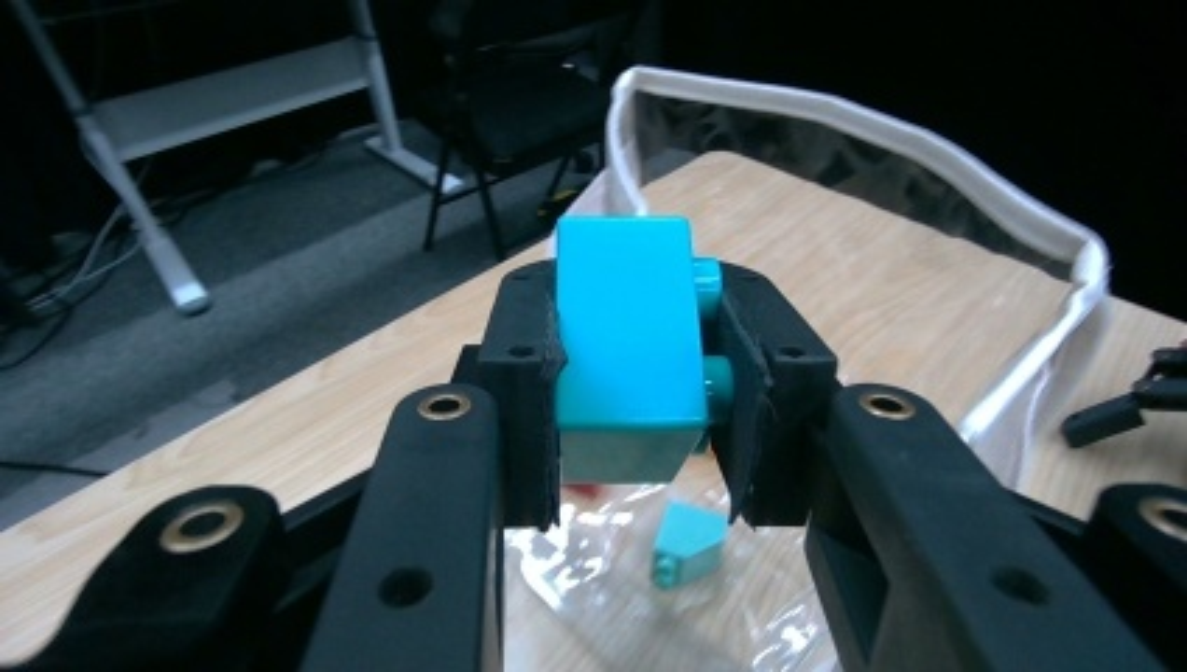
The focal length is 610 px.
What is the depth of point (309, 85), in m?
1.795
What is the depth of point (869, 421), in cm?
7.4
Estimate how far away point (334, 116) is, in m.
2.123
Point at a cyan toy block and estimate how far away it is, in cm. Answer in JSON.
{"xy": [625, 329], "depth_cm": 10.2}
